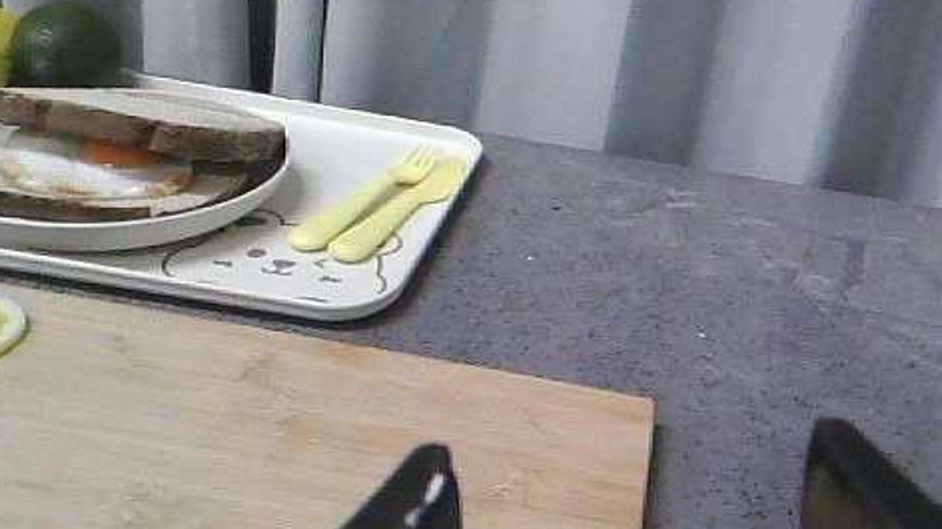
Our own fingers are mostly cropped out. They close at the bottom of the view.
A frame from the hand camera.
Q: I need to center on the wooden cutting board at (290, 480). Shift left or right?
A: left
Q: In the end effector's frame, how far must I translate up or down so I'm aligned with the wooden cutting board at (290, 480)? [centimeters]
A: down 14.4 centimeters
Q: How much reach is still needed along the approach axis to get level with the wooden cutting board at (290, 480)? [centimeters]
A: 21.6 centimeters
